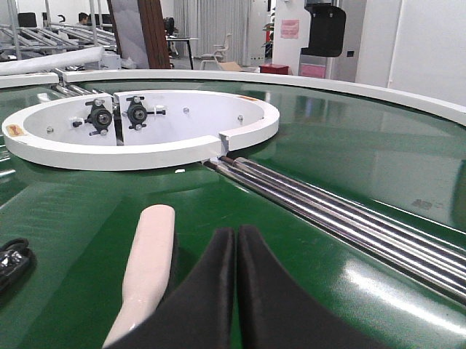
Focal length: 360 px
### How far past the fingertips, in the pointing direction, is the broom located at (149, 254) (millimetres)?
166mm

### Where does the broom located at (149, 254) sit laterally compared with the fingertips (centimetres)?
left: 7.3cm

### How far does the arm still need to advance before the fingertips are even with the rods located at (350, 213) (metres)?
0.344m

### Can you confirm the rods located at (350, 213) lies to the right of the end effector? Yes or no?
yes

